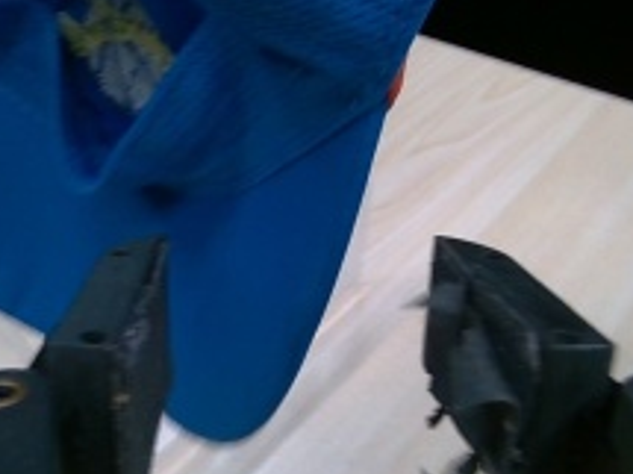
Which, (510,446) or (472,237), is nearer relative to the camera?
(510,446)

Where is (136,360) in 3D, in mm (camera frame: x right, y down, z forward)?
(-23, 16, 79)

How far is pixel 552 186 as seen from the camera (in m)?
0.397

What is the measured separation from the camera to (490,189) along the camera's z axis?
15.47 inches

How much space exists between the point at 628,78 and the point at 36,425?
2.310 ft

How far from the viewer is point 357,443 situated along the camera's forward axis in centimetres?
26.9

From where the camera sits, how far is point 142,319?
8.2cm

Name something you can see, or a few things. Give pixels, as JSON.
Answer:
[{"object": "garment", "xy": [213, 225]}]

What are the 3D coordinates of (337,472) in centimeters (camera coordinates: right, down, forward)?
(0.8, 9.6, 25.9)

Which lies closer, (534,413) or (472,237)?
(534,413)

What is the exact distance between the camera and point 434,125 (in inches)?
17.45

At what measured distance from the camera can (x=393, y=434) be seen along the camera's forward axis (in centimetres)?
27.3

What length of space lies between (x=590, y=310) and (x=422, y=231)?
0.093 meters

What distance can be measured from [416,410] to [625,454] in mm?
216

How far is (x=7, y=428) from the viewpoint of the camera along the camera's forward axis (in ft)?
0.205

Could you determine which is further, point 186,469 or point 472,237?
point 472,237

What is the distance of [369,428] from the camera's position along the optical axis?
0.274 m
